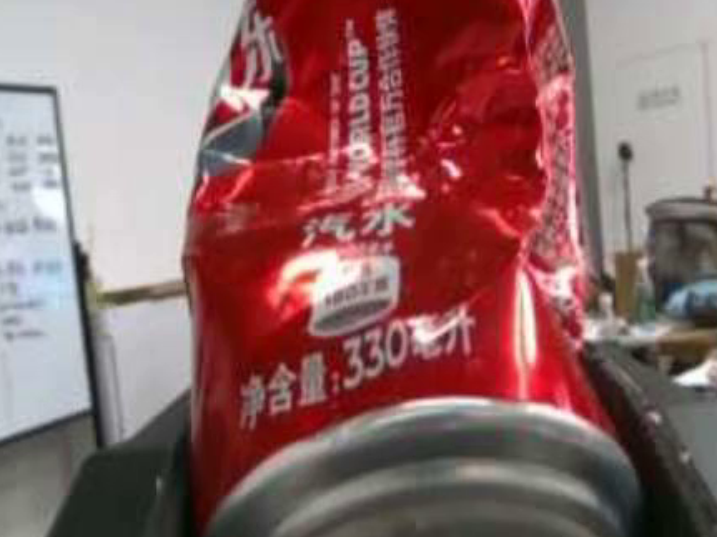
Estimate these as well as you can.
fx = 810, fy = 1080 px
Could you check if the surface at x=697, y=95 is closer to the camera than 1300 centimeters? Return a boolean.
True

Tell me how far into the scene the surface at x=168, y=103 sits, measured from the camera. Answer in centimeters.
Depth: 346.6 centimeters.

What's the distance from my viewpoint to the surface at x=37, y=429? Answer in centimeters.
The depth is 267.5 centimeters.

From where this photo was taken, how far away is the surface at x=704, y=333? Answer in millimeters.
Approximately 2341 millimeters.

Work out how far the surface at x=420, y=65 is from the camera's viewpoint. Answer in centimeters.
Maybe 10.8 centimeters.

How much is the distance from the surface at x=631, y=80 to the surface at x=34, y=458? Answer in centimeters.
Looks like 416.3 centimeters.

